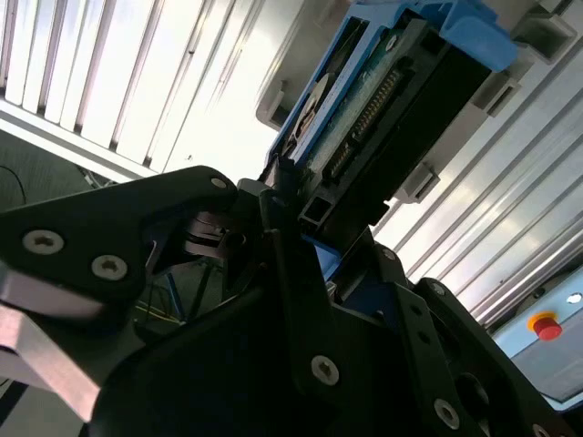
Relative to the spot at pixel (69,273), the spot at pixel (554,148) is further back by 329 millimetres.
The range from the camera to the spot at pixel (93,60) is 358 millimetres.
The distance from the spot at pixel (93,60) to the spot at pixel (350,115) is 348 millimetres.
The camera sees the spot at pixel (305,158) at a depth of 145 millimetres.
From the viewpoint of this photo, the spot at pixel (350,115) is 115 millimetres away.
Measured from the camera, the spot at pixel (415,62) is 94 millimetres away.
